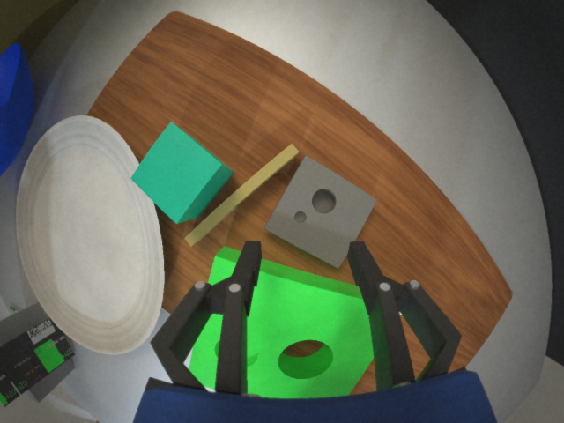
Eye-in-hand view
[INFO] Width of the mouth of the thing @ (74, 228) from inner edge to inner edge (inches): 11 in
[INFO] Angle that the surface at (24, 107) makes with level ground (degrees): 52 deg
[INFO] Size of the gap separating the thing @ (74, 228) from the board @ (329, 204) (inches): 3 in
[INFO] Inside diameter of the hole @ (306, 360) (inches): 2 in
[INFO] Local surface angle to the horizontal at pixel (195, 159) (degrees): 0 deg
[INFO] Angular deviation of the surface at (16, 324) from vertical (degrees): 0 deg
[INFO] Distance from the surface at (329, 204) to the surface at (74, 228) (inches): 11 in
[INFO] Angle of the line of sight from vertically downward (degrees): 5 deg
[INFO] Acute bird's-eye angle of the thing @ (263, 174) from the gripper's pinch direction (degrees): 41 deg
